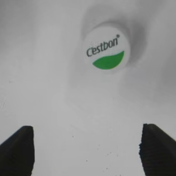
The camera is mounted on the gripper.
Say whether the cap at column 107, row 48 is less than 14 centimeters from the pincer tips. yes
